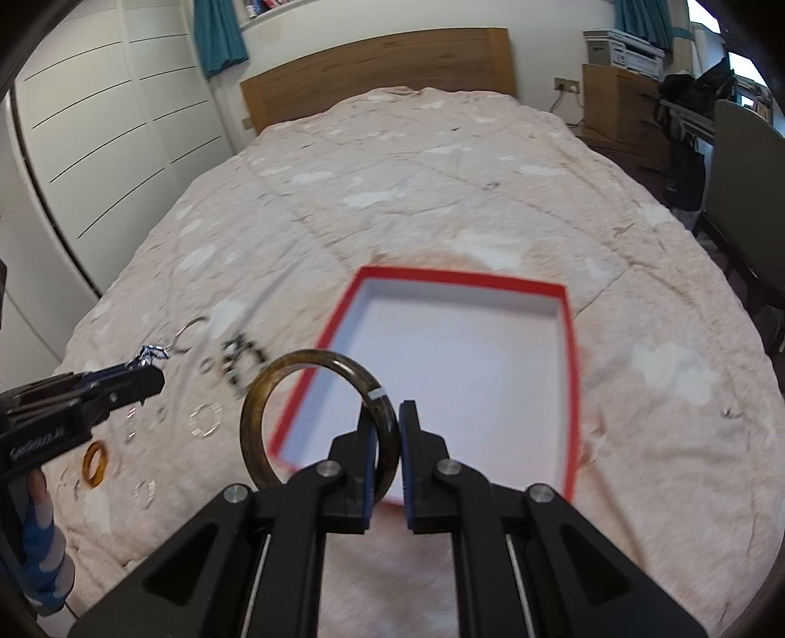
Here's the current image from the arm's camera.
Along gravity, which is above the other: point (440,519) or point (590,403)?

Point (440,519)

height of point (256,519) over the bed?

About 0.141 m

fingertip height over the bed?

About 0.092 m

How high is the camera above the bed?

About 0.211 m

